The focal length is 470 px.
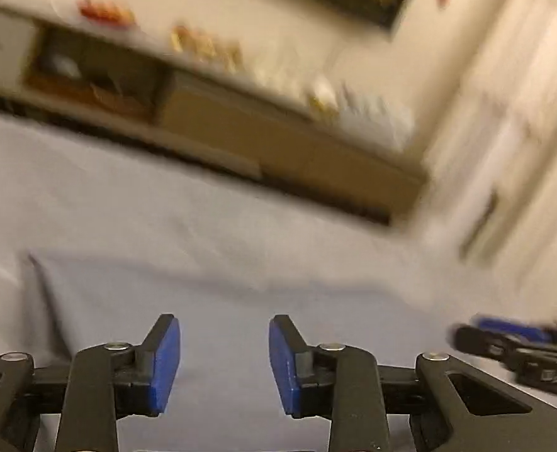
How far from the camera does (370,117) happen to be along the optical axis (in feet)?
6.872

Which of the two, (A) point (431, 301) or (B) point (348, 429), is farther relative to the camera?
(A) point (431, 301)

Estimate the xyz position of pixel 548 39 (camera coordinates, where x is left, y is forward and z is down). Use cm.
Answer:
(-121.9, 172.7, -81.4)

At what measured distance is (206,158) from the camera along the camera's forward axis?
169.2 cm

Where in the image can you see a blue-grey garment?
(219,290)

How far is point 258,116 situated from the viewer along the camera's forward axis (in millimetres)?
1652

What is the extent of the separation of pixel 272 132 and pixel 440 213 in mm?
902

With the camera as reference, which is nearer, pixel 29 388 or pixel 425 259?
pixel 29 388

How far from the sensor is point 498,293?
81.9 cm

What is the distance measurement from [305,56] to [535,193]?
1.246m

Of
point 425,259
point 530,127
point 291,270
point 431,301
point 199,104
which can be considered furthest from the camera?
point 530,127

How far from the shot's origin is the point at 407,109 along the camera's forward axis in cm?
226.8

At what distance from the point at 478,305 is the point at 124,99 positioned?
4.524ft

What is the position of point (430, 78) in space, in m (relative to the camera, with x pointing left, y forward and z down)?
(-0.774, 2.213, -0.736)

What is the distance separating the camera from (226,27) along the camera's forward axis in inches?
70.56

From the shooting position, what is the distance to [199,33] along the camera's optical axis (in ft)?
5.804

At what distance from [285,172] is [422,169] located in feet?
2.165

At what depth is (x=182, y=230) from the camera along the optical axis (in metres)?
0.478
